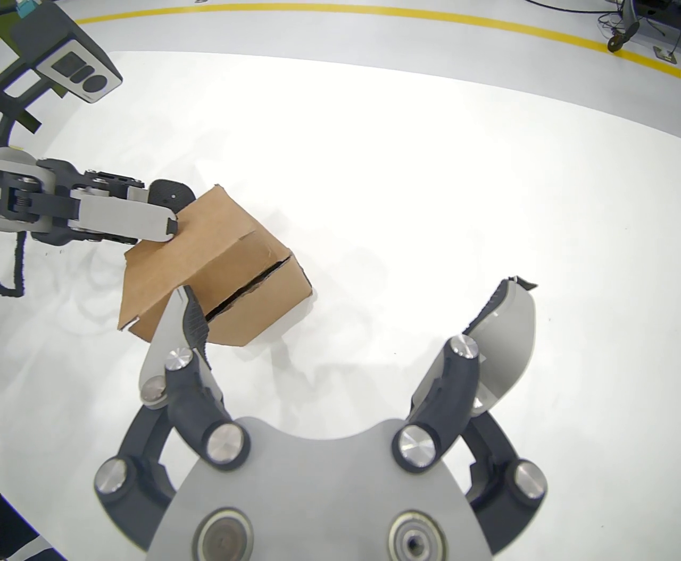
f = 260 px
**Question:** Depth estimate for the carton seen at 214,266, please. Roughly is fine.
**Answer:** about 14 centimeters

**Question:** Depth estimate for the surface at 334,181, please. Roughly is fine.
**Answer:** about 26 centimeters

**Question:** Depth estimate for the surface at 425,70, please. Roughly is fine.
**Answer:** about 115 centimeters

**Question:** Depth estimate for the surface at 579,227, please. Roughly is fine.
**Answer:** about 21 centimeters

**Question:** Depth estimate for the surface at 413,136, please. Roughly is fine.
**Answer:** about 27 centimeters

**Question:** Depth estimate for the surface at 456,265, please. Roughly is fine.
**Answer:** about 22 centimeters

